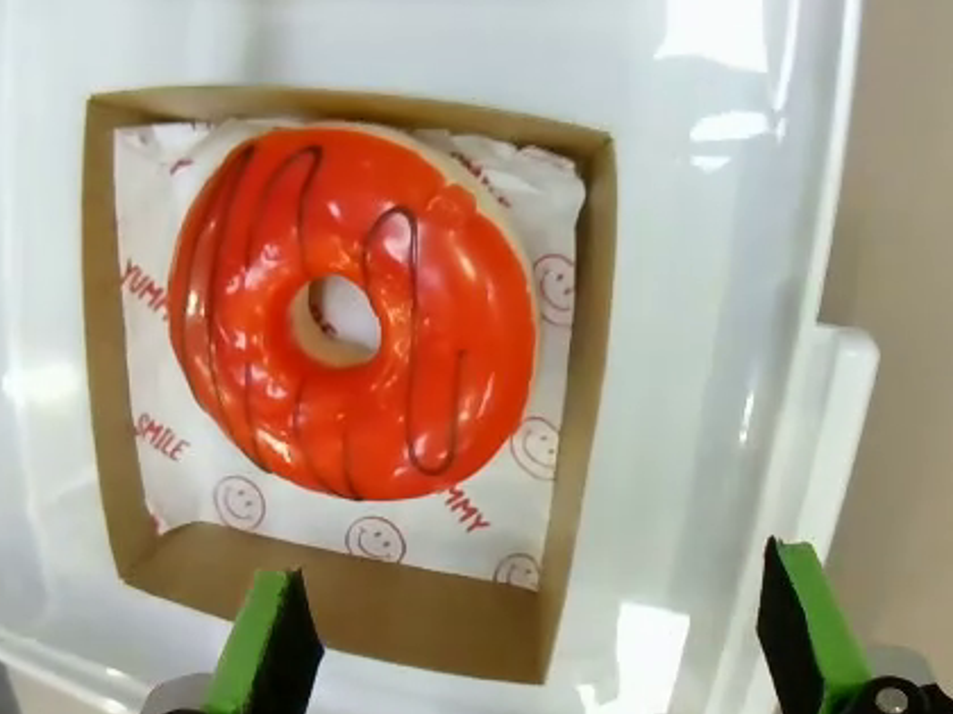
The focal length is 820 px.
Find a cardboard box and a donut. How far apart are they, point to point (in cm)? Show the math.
Cardboard box: pixel (377, 610), depth ≈ 22.2 cm
Donut: pixel (302, 205), depth ≈ 17.3 cm
Gap across the image ≈ 10.7 cm
Depth gap = 22.2 − 17.3 = 4.9 cm
Total distance = √(gap across the image² + depth gap²) = √(10.7² + 4.9²) = 11.8 cm
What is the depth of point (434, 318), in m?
0.17
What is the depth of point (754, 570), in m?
0.19
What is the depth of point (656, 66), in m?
0.18
